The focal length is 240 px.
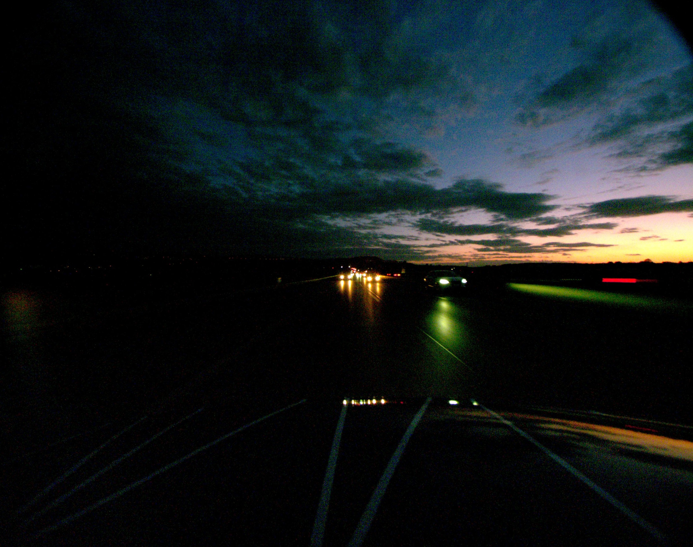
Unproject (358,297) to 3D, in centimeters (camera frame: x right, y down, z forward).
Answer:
(73, 146, 1672)

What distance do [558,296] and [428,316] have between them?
23.0 ft

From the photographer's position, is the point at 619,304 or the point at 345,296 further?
the point at 345,296

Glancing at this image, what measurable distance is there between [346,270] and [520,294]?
48.1 meters

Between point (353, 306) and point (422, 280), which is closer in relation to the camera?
point (353, 306)

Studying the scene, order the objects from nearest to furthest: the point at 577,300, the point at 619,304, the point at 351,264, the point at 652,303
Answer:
the point at 652,303 < the point at 619,304 < the point at 577,300 < the point at 351,264

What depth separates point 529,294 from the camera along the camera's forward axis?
506 inches

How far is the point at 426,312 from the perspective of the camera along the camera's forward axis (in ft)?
32.6

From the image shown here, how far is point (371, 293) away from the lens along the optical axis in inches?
787

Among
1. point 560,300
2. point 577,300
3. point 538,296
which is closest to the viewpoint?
point 577,300

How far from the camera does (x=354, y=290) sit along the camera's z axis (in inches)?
924

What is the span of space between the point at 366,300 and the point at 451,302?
15.7 feet

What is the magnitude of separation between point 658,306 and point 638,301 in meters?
0.56

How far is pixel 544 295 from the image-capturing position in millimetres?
11872

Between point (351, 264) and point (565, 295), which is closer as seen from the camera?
point (565, 295)

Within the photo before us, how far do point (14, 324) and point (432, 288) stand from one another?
1991cm

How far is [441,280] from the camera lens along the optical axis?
1920 centimetres

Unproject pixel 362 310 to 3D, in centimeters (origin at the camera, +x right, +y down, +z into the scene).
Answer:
(66, 153, 1093)

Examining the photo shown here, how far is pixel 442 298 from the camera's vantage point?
47.6 ft

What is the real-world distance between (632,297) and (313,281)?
36.5 m

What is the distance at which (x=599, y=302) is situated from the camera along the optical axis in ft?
30.5

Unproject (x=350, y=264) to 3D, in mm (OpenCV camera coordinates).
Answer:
(639, -2979, 63257)

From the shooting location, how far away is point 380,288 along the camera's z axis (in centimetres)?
2486
